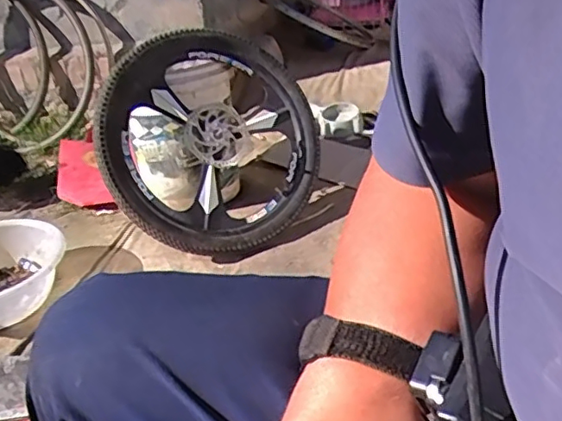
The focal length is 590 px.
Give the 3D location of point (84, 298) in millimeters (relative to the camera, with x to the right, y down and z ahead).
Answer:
(-123, 55, 364)

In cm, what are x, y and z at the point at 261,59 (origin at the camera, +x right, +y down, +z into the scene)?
(-4.6, -34.5, 134.9)

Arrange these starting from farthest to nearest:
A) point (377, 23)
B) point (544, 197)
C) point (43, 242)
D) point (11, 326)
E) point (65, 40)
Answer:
point (377, 23), point (65, 40), point (43, 242), point (11, 326), point (544, 197)

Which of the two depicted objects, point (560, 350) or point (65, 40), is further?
point (65, 40)

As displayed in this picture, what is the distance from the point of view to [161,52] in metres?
1.29

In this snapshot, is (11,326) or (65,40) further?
(65,40)

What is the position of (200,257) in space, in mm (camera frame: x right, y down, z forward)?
(-182, 106, 1332)

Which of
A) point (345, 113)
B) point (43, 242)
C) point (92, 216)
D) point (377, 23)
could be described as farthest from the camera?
point (377, 23)

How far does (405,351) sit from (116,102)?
107.8 cm

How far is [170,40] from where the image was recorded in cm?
127.5

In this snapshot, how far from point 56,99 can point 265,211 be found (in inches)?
41.80

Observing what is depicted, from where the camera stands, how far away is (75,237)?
1.45m

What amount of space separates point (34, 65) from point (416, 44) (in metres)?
1.90

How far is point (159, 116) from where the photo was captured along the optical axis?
137.0cm

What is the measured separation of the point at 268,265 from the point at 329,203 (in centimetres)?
28.4

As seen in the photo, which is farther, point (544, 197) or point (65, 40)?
point (65, 40)

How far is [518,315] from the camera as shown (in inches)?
9.00

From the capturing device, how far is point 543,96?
0.18 metres

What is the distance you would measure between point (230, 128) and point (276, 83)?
0.16 m

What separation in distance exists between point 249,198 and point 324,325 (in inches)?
49.05

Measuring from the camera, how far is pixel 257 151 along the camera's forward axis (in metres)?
1.79

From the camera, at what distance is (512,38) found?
0.646ft

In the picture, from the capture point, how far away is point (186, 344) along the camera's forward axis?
0.34 m
